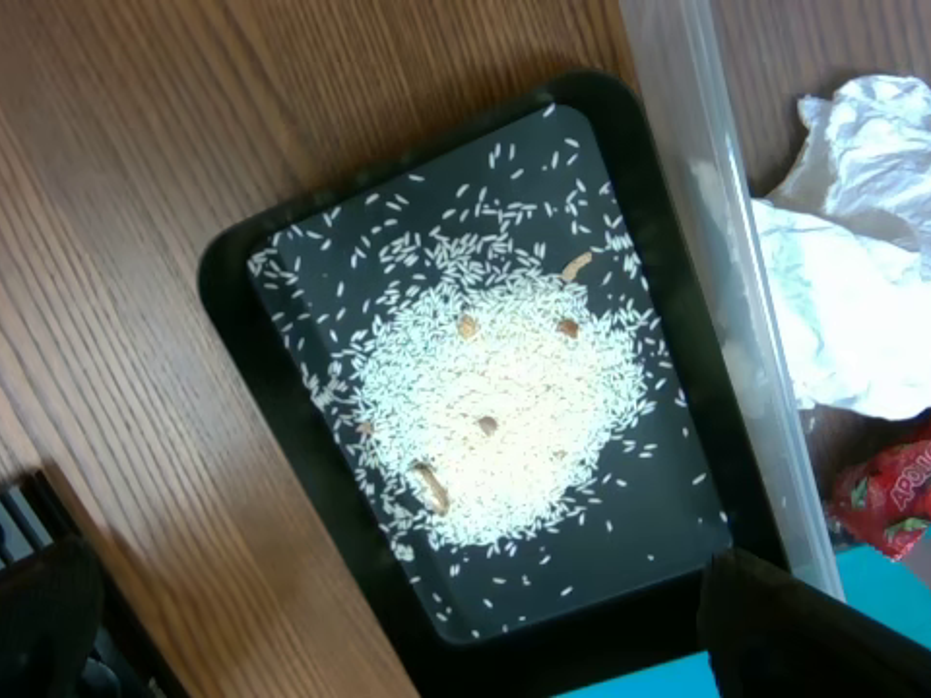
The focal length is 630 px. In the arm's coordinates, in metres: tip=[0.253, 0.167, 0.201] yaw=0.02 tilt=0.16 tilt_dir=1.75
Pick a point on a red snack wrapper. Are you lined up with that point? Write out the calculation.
Red snack wrapper: at (895, 491)
Spot straight below the gripper: (414, 293)
Error right in the image: about 0.211 m
Error up in the image: about -0.075 m
Image right, in the arm's axes = (cos(yaw), sin(yaw)) = (cos(0.02), sin(0.02)) = (1.000, 0.020)
Image up, in the arm's axes = (-sin(yaw), cos(yaw)) = (-0.020, 1.000)
Move = error right * image right + error up * image up = 0.211 * (1.000, 0.020) + (-0.075) * (-0.020, 1.000) = (0.212, -0.071) m
Goal = tip + move = (0.253, 0.167) + (0.212, -0.071) = (0.465, 0.096) m
Length of the move = sqrt(0.212^2 + (-0.071)^2) = 0.224 m
Lined up (within 0.02 m)? 0.224 >= 0.02, so no
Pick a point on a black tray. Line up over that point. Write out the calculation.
Black tray: at (631, 631)
Spot straight below the gripper: (414, 293)
Error right in the image: about 0.117 m
Error up in the image: about -0.174 m
Image right, in the arm's axes = (cos(yaw), sin(yaw)) = (cos(0.02), sin(0.02)) = (1.000, 0.020)
Image up, in the arm's axes = (-sin(yaw), cos(yaw)) = (-0.020, 1.000)
Move = error right * image right + error up * image up = 0.117 * (1.000, 0.020) + (-0.174) * (-0.020, 1.000) = (0.120, -0.172) m
Goal = tip + move = (0.253, 0.167) + (0.120, -0.172) = (0.373, -0.005) m
Length of the move = sqrt(0.120^2 + (-0.172)^2) = 0.210 m
Lined up to begin with (within 0.02 m)? 0.210 >= 0.02, so no
